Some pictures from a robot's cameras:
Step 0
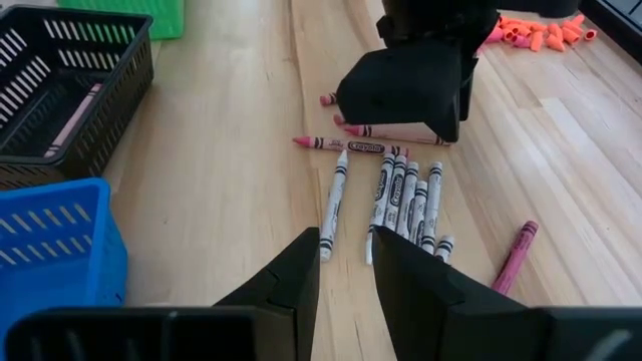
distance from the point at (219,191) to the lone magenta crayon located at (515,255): 20.4 cm
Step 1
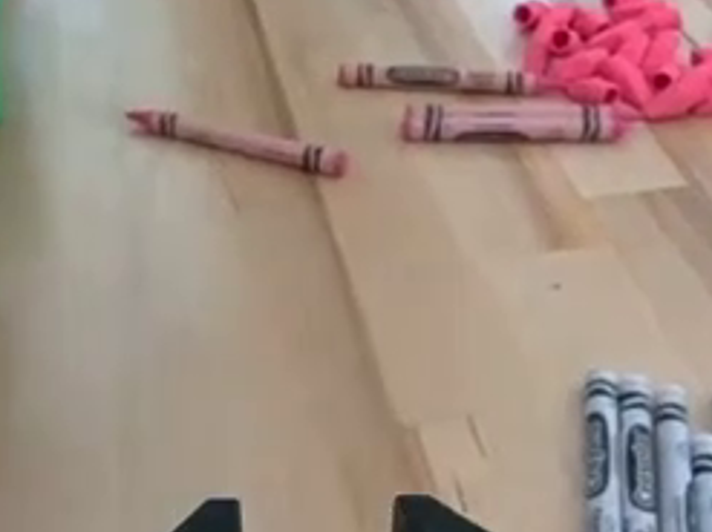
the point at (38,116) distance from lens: 37.8 cm
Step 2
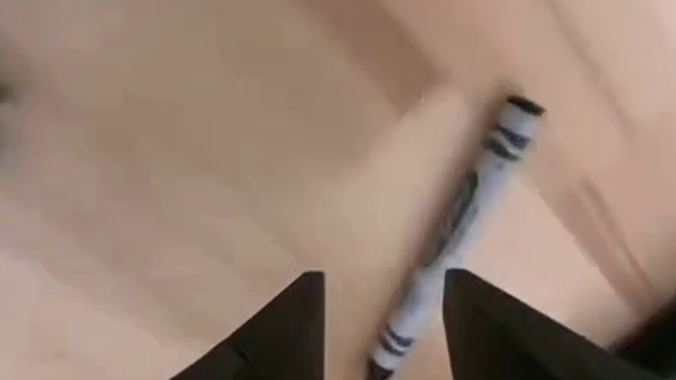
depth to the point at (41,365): 13.1 cm
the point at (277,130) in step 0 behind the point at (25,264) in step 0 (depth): 8.3 cm
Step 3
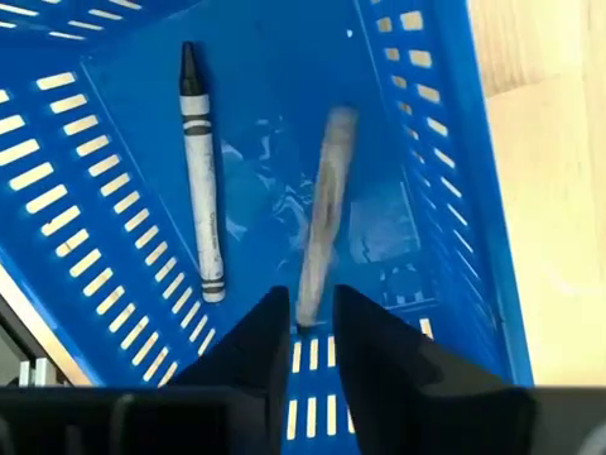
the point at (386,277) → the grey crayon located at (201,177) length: 7.3 cm
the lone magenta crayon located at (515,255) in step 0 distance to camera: 21.1 cm
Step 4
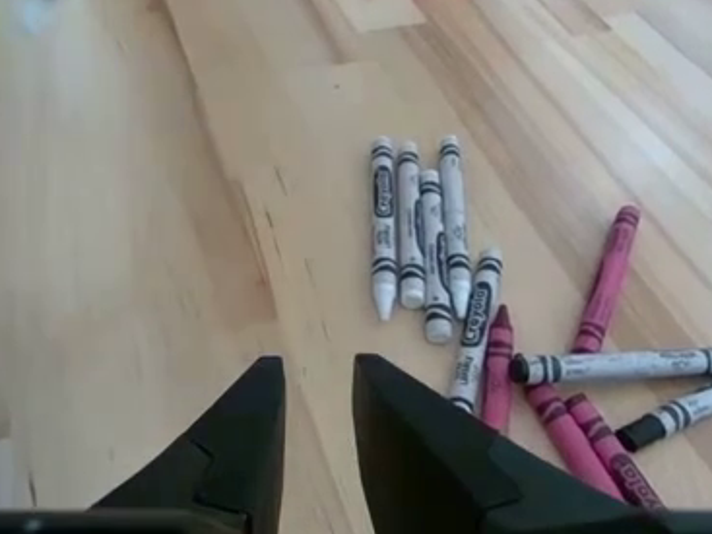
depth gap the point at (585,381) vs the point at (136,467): 3.2 cm
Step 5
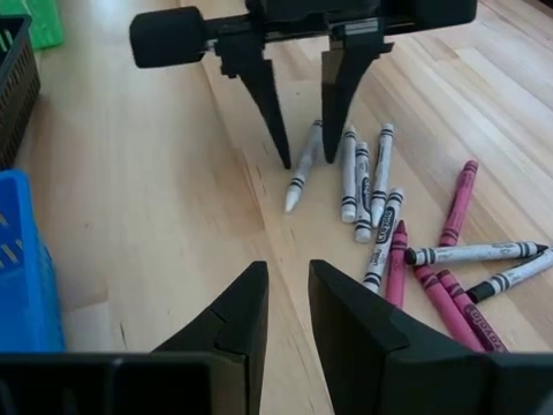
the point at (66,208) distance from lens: 22.4 cm
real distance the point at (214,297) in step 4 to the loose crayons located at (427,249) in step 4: 8.1 cm
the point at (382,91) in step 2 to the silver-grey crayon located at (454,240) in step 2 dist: 4.6 cm
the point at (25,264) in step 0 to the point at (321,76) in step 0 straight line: 26.2 cm
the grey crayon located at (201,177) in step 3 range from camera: 13.2 cm
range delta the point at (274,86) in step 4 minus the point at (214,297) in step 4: 8.0 cm
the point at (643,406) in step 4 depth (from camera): 21.8 cm
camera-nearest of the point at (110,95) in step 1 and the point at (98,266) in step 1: the point at (98,266) in step 1
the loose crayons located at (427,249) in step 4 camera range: 24.1 cm
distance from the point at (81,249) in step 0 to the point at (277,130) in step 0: 15.5 cm
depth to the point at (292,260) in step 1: 32.0 cm
